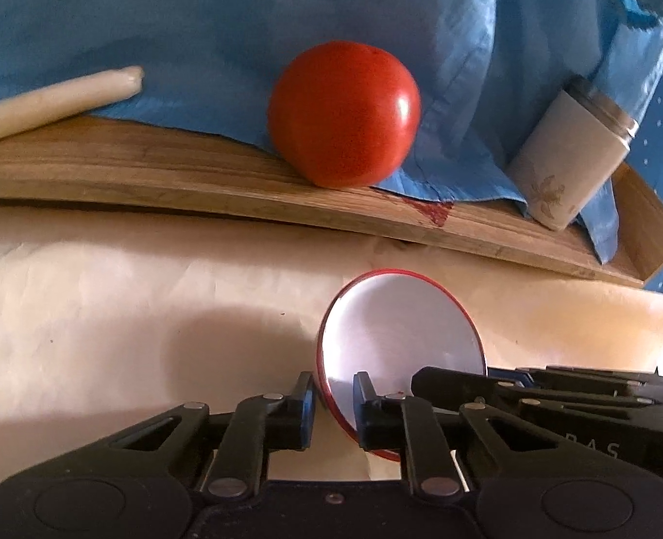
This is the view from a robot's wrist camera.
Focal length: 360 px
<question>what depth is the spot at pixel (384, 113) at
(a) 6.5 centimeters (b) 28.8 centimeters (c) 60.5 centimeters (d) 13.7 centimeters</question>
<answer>d</answer>
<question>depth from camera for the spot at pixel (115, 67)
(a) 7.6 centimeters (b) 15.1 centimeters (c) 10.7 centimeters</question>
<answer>b</answer>
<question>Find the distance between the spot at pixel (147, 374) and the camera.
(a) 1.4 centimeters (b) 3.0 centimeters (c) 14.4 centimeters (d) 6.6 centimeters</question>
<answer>c</answer>
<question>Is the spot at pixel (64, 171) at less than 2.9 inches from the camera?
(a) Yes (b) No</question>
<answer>b</answer>
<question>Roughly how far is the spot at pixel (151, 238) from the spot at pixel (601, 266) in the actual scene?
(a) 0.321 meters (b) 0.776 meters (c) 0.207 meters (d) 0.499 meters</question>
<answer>a</answer>
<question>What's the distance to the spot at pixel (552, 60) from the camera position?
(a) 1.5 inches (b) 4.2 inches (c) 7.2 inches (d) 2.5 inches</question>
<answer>c</answer>
